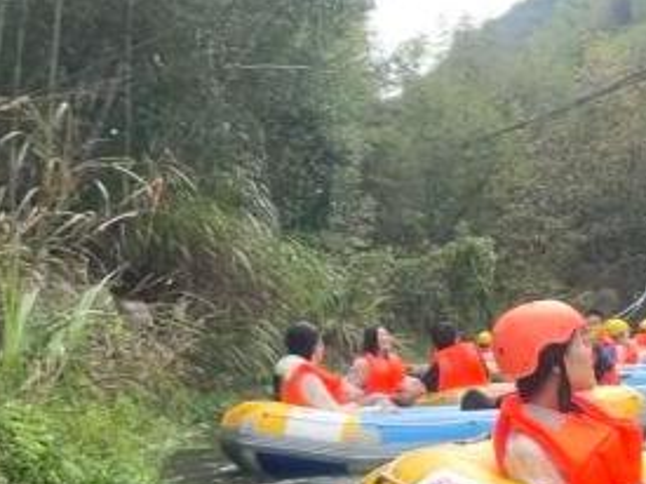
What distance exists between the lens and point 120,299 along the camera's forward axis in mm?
13305

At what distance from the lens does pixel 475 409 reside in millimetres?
10843

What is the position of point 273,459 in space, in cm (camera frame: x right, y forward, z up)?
(-32, 1042, -142)

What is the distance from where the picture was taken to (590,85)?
38.8 m

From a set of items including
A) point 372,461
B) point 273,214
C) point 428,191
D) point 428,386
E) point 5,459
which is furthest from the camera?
point 428,191

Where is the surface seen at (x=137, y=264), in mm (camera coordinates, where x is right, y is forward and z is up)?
(-1623, 14075, -197)

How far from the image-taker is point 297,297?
607 inches

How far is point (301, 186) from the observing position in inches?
765

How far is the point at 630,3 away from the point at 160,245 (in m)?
50.9

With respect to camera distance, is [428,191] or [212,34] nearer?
[212,34]

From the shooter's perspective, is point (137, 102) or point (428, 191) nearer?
point (137, 102)

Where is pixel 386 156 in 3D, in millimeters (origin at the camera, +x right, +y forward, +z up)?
(1302, 32733, 1756)

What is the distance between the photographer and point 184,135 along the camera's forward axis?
14762mm

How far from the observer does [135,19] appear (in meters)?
13.8

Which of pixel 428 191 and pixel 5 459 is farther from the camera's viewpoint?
pixel 428 191

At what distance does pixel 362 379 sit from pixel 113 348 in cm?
259

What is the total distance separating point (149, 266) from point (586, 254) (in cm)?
2000

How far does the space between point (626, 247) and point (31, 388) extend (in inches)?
961

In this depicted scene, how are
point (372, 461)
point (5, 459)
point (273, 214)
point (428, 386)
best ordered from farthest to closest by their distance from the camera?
point (273, 214) → point (428, 386) → point (372, 461) → point (5, 459)

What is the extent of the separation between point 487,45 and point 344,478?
31.7 metres

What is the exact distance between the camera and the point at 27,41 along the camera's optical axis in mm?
13411

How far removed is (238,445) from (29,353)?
5.40ft

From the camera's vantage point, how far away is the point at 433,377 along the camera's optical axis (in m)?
12.5
